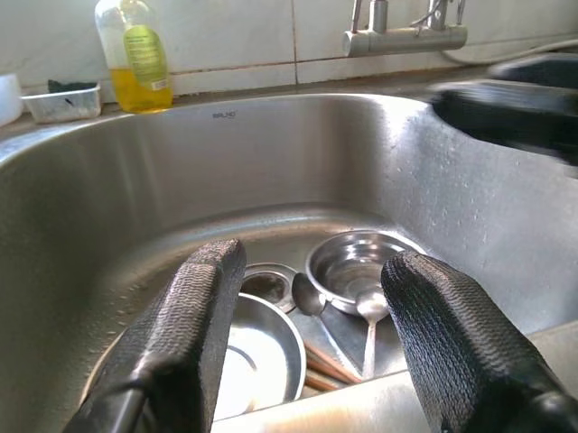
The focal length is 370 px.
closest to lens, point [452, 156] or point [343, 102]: point [452, 156]
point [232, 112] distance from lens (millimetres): 494
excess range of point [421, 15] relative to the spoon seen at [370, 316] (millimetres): 167
